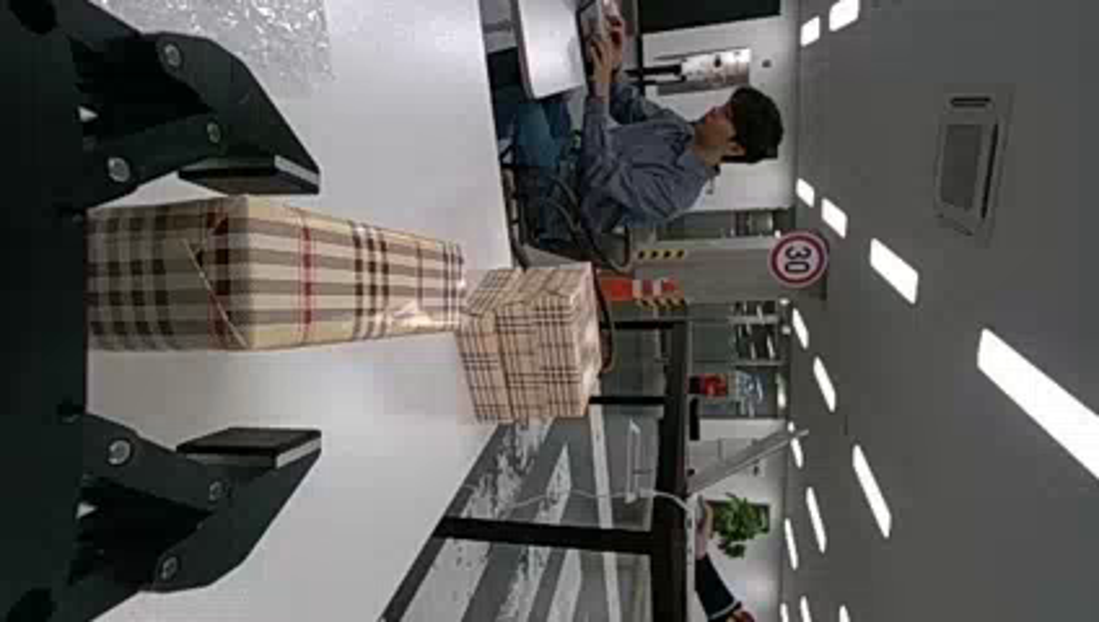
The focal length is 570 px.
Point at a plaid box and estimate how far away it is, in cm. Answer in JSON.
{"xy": [242, 273], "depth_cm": 10.8}
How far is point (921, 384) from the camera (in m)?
4.240
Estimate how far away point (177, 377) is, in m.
0.209
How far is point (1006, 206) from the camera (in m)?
3.047
